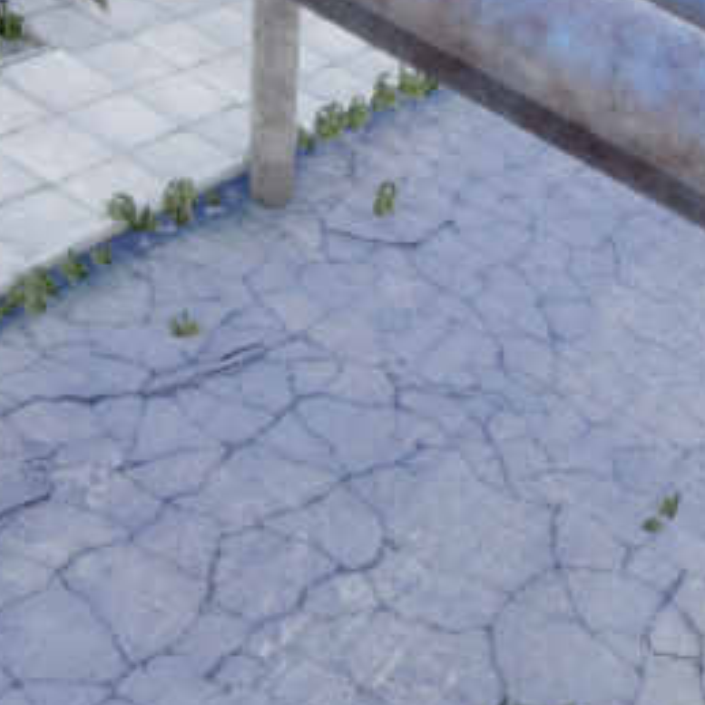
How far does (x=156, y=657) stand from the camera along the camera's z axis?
6.92 meters

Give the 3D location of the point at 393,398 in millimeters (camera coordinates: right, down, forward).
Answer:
(459, 510, 9226)

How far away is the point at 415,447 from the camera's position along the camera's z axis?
875 centimetres

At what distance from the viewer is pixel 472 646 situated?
23.4ft

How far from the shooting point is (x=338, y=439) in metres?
8.74

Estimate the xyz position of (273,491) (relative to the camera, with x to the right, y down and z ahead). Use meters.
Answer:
(-0.68, 1.30, 8.20)

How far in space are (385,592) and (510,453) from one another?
2.16m

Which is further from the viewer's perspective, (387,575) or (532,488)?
(532,488)

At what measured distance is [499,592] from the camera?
756 cm

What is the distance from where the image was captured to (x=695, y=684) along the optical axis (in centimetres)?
696

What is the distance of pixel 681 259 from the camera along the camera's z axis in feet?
38.6

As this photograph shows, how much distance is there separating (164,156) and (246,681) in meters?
7.10

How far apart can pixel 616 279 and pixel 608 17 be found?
8.52 metres

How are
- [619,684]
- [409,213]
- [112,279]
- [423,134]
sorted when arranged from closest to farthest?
[619,684]
[112,279]
[409,213]
[423,134]

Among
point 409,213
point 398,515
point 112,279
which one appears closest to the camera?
point 398,515

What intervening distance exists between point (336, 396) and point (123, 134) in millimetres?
4839

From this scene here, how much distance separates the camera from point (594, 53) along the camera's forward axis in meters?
3.11

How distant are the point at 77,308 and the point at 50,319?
0.29 m

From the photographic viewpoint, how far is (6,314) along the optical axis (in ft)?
31.2

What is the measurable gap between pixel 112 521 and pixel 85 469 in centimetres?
62

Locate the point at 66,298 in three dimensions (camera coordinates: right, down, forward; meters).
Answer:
(-2.73, -0.44, 9.80)

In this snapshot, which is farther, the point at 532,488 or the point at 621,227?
the point at 621,227

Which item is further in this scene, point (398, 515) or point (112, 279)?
point (112, 279)
